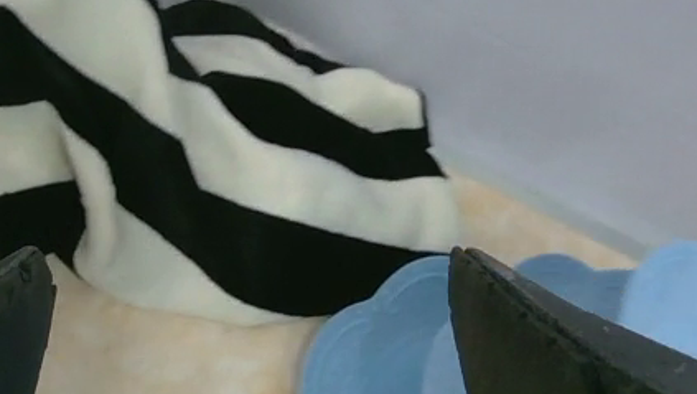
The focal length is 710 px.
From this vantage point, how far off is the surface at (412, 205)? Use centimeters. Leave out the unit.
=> 48.8
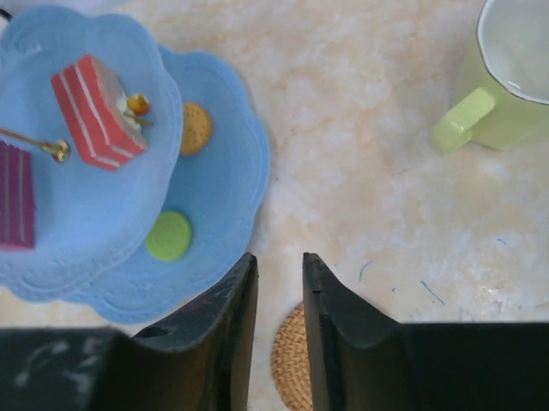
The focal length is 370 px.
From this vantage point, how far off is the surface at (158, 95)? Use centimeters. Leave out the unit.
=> 24.1
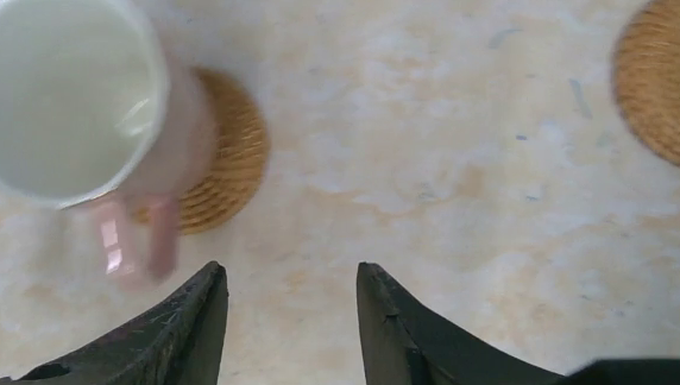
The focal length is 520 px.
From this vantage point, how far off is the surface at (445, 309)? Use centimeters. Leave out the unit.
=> 28.8
